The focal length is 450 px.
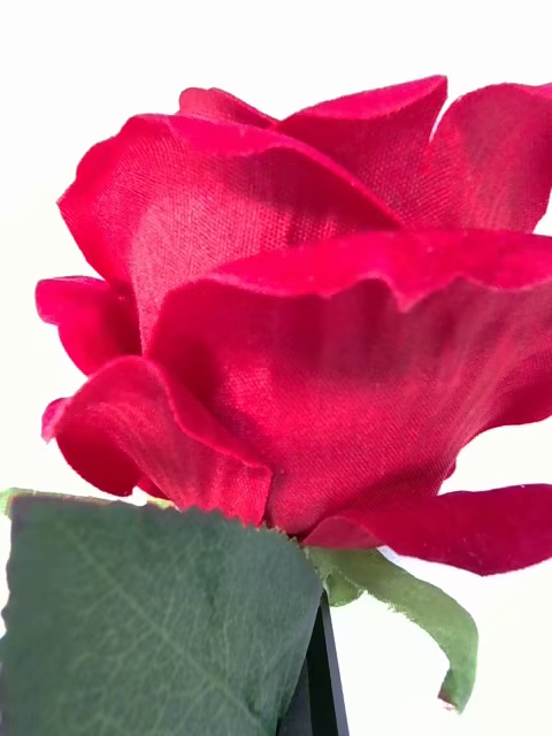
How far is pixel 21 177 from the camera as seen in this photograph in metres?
0.131

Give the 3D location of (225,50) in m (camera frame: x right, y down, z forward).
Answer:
(-0.013, -0.090, 0.126)

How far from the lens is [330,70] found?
0.404 feet

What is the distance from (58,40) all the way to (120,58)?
21mm

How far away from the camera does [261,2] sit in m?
0.125

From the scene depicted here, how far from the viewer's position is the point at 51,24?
134 mm

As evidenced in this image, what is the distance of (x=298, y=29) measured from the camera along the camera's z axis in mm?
123

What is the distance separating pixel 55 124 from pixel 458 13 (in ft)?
0.379

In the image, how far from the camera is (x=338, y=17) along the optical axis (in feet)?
0.400

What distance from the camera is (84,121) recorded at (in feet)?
0.426

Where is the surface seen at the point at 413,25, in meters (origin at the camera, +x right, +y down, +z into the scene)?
(0.037, -0.092, 0.119)

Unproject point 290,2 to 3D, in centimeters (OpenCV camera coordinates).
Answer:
(0.5, -10.2, 12.4)

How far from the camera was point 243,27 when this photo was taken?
126 millimetres

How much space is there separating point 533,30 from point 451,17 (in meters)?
0.021

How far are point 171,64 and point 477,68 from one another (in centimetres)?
8.4

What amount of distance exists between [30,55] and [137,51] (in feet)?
0.111

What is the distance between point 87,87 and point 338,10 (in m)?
0.074

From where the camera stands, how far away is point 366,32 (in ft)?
0.396
